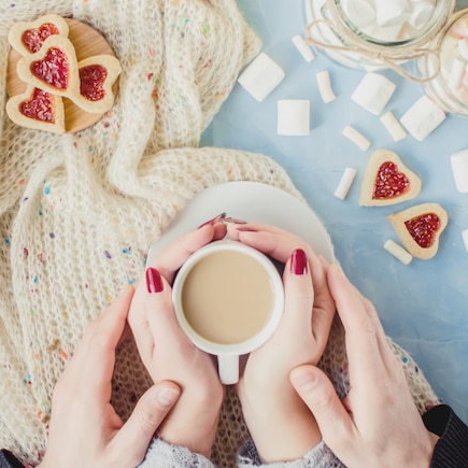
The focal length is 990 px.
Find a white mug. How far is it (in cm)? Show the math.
Position in the image: (247, 343)
Edge pixels: (228, 240), (231, 383)
Size in pixels = √((231 − 228)² + (383 − 240)²) = 143 px
Physical size ≈ 10.7 cm
Depth = focal length × physical size / size in pixels = 990 × 10.7 / 143 = 74.1 cm
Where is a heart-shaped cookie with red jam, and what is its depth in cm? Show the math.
Position in the image: (52, 67)
Edge pixels: (17, 68), (78, 66)
Size in pixels = √((78 − 17)² + (68 − 66)²) = 61 px
Physical size ≈ 5.0 cm
Depth = focal length × physical size / size in pixels = 990 × 5.0 / 61 = 81.1 cm
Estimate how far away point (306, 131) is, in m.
0.884
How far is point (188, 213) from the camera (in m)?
0.847
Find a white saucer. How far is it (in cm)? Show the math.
Position in the image: (252, 212)
Edge pixels: (179, 212), (321, 221)
Size in pixels = √((321 − 179)² + (221 − 212)²) = 142 px
Physical size ≈ 12.0 cm
Depth = focal length × physical size / size in pixels = 990 × 12.0 / 142 = 83.7 cm
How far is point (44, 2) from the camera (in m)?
0.851
